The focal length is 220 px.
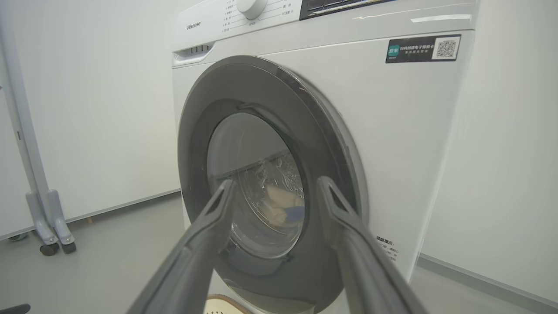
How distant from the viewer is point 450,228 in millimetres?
767

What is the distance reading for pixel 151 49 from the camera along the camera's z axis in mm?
1098

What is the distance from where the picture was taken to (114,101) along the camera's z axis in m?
1.03

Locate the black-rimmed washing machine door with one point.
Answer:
(205,109)

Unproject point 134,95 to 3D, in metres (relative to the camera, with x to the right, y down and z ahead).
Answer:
(-0.739, -0.308, 1.095)

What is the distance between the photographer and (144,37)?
105.8 cm

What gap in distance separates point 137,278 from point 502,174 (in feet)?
4.26

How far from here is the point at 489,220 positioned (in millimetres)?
705

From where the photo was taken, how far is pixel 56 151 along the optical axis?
2.882ft

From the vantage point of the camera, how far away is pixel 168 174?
1366mm

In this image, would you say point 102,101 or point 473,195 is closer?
point 473,195

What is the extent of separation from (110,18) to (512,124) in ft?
5.24

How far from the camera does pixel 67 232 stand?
0.91 m

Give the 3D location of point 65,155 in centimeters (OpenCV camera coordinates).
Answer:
(-92.5, 0.3, 90.4)

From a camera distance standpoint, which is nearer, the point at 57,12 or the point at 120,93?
the point at 57,12

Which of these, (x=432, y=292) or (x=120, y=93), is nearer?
(x=432, y=292)

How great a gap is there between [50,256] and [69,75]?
0.75 m

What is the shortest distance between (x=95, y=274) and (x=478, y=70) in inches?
58.12
